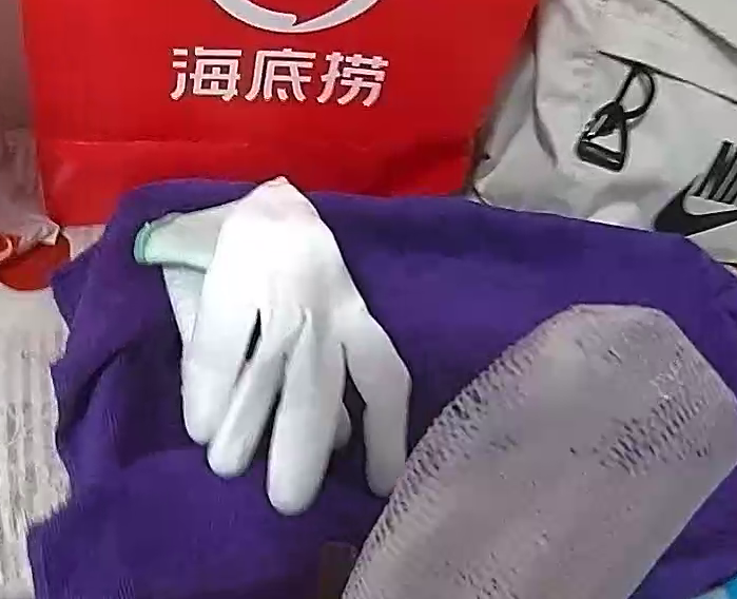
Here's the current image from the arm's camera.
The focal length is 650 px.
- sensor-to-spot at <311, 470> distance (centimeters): 21.5
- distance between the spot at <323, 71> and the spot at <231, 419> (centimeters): 16.1
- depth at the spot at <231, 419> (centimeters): 21.1
